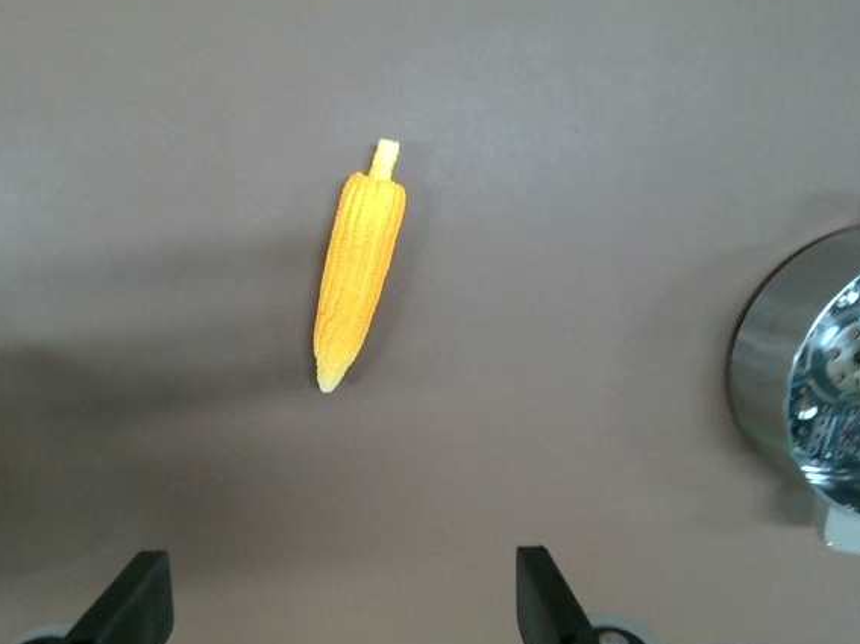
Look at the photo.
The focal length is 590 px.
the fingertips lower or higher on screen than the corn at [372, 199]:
lower
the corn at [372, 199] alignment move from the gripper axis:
0.5 centimeters right, then 13.5 centimeters up
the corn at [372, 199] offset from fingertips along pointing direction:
30.3 centimeters
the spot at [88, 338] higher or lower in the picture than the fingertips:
higher
